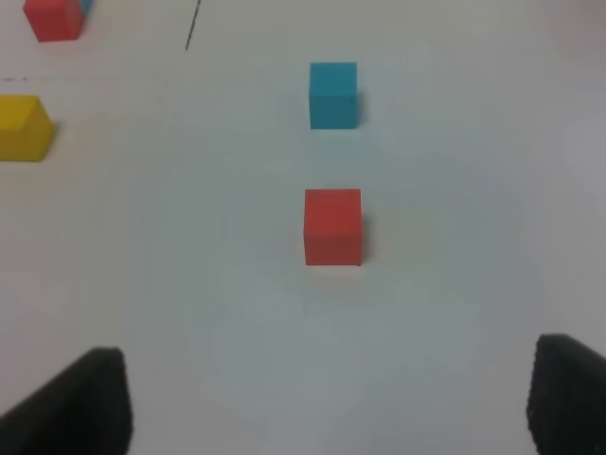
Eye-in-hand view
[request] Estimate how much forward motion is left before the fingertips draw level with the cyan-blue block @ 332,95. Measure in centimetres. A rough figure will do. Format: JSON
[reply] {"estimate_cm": 34}
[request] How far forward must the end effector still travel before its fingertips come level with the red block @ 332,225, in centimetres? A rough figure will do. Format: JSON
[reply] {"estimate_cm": 24}
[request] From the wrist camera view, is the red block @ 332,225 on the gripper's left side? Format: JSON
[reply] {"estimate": false}
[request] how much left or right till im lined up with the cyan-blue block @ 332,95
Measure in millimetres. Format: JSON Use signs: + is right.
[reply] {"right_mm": 21}
